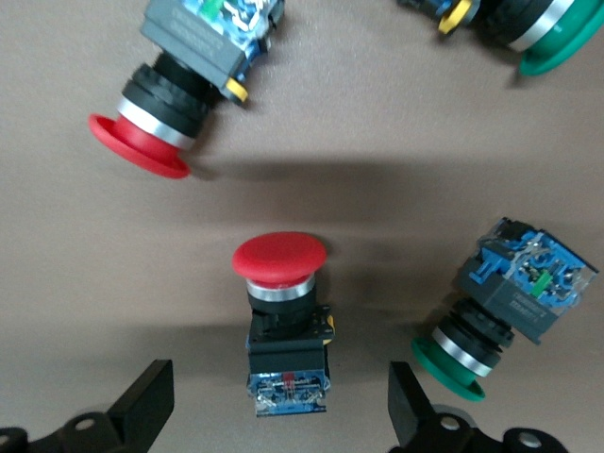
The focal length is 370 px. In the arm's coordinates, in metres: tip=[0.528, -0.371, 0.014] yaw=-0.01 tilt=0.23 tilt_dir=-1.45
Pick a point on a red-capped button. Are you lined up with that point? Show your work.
Red-capped button: pixel (280, 311)
Where the gripper would land: (281, 368)
Gap right in the image ≈ 0.001 m
Gap up in the image ≈ 0.031 m
Image right, in the arm's axes = (cos(yaw), sin(yaw)) = (cos(-0.01), sin(-0.01)) = (1.000, -0.010)
Image up, in the arm's axes = (-sin(yaw), cos(yaw)) = (0.010, 1.000)
Move = gap right × image right + gap up × image up = 0.001 × (1.000, -0.010) + 0.031 × (0.010, 1.000) = (0.001, 0.031) m
Target = tip + move = (0.528, -0.371) + (0.001, 0.031) = (0.529, -0.340) m
Length of the move = √(0.001² + 0.031²) = 0.031 m
Lined up (within 0.02 m)? 0.031 ≥ 0.02, so no
